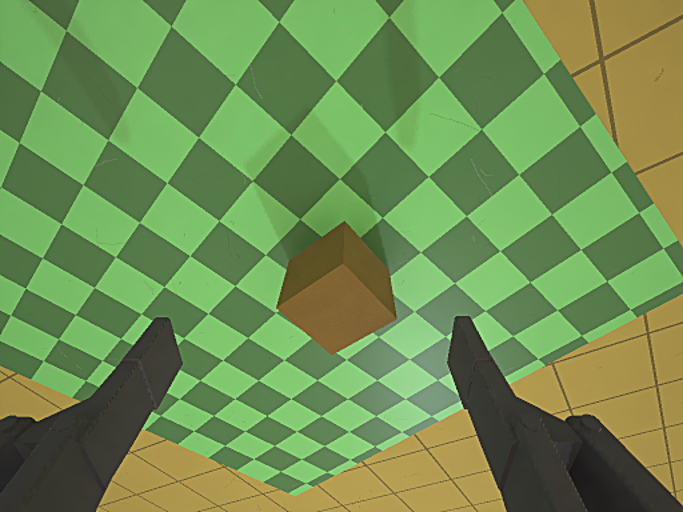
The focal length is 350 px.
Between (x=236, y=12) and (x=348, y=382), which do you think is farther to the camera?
(x=348, y=382)

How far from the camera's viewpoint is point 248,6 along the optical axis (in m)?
0.122

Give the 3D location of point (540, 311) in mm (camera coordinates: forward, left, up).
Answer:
(192, -110, -31)

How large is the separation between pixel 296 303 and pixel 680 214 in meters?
0.180

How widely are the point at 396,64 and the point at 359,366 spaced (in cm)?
16.7

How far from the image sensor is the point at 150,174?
155mm

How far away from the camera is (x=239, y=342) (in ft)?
0.692

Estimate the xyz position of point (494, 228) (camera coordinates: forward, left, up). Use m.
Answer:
(0.166, -0.073, 0.013)

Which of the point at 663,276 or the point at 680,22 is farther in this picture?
the point at 663,276

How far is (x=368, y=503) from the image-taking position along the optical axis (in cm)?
32.0

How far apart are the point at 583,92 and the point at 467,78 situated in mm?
46

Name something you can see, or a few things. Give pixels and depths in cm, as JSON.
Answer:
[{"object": "block", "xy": [338, 291], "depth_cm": 14.2}]

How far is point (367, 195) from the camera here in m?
0.158

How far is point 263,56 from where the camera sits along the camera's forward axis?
0.426 feet

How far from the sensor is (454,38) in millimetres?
125

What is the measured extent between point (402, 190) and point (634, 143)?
9.6 centimetres

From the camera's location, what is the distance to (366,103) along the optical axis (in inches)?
5.42

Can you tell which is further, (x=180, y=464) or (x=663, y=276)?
(x=180, y=464)
